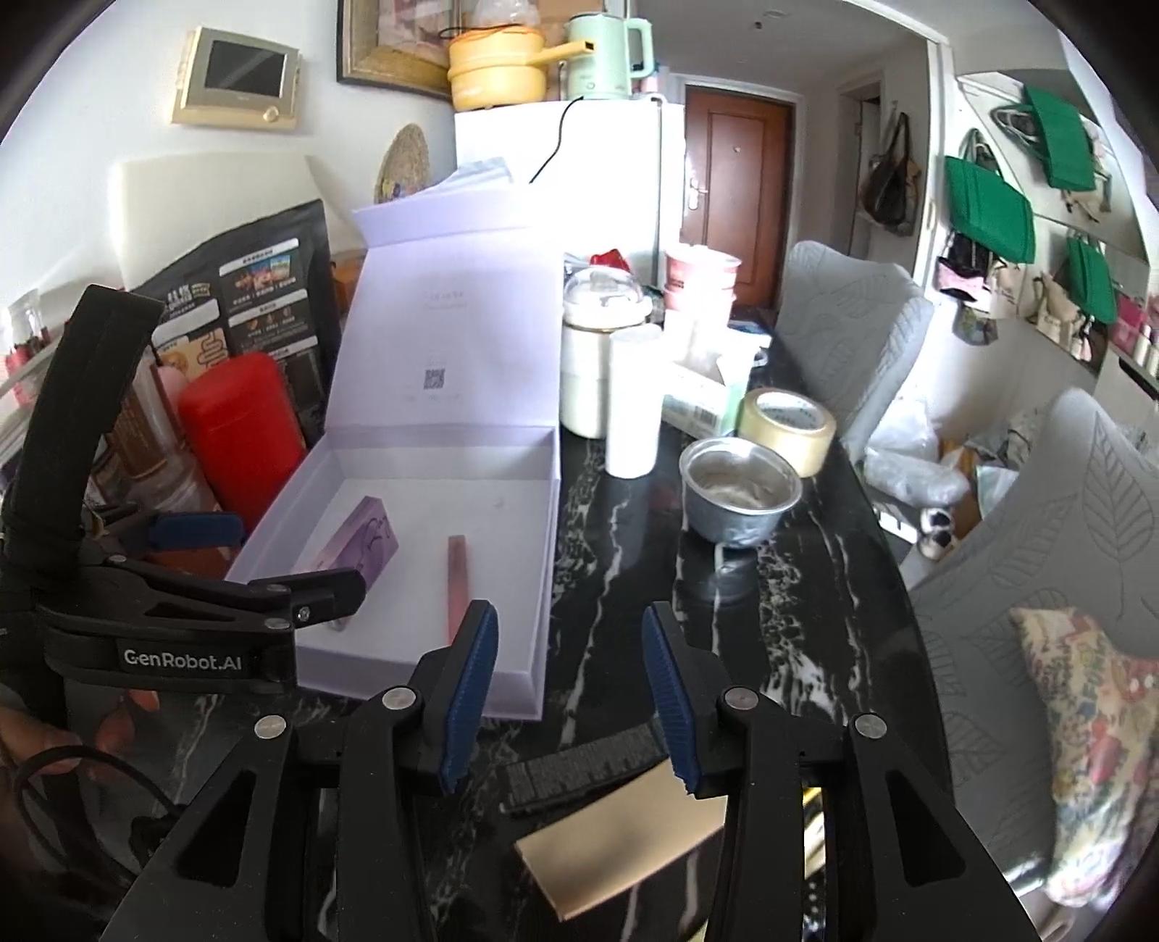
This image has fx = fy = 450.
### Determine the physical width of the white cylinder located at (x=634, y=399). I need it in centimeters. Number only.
4.7

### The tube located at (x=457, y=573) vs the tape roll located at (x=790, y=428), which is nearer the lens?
tube

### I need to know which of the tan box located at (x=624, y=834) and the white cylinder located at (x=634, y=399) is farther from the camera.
white cylinder

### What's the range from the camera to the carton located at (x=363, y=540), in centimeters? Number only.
29.0

